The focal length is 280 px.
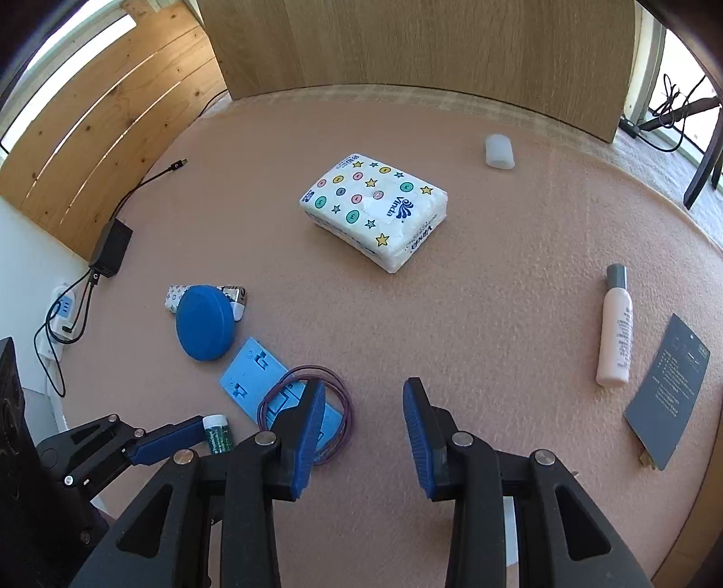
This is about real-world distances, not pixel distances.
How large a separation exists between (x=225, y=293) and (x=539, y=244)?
0.666ft

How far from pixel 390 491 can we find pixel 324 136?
279 millimetres

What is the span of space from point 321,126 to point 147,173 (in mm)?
340

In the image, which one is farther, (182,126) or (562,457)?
(182,126)

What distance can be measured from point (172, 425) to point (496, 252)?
22.1 centimetres

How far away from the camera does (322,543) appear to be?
4.51 inches

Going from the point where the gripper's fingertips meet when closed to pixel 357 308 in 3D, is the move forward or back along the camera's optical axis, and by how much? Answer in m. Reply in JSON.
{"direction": "forward", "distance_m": 0.027}

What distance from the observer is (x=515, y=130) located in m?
0.180

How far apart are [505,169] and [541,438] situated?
0.587 feet

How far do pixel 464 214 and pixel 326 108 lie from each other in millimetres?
211

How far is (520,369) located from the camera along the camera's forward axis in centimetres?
12.5

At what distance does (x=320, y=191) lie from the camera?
0.156 meters

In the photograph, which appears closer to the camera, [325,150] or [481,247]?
[481,247]

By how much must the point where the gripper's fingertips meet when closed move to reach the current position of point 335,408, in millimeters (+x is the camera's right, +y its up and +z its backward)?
(-16, -13, -11)

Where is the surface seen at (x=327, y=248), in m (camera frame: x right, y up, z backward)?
(-0.023, 0.042, -0.174)

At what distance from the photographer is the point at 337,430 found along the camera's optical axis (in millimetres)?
133

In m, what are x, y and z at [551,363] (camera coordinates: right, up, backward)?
(0.099, -0.026, -0.121)

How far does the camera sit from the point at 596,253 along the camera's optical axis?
13.1cm

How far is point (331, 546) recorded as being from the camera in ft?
0.371

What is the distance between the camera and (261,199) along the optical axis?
20.8 cm

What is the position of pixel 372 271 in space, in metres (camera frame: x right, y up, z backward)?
(0.006, 0.025, -0.161)

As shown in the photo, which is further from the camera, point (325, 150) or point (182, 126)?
point (182, 126)

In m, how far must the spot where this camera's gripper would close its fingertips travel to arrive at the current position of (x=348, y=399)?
0.015

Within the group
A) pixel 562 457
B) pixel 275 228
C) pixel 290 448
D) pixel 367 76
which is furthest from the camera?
pixel 367 76

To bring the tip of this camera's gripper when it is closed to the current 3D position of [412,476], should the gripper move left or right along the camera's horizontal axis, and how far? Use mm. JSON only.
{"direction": "right", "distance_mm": 23}

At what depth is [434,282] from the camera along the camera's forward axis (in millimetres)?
151

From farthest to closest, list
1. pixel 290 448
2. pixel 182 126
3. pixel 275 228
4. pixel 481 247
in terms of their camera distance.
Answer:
pixel 182 126 → pixel 275 228 → pixel 481 247 → pixel 290 448
